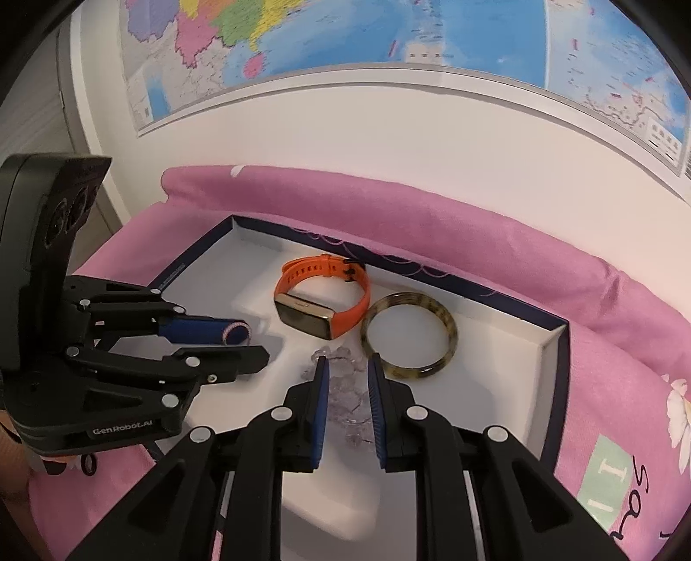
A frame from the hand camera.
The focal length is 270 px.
The spot at (x=301, y=243) lies at roughly 21.4 centimeters from the camera.
Comparing the spot at (x=331, y=304) with the spot at (x=376, y=504), the object at greater depth is the spot at (x=331, y=304).
Of the spot at (x=488, y=378) and the spot at (x=404, y=179), the camera is closer to the spot at (x=488, y=378).
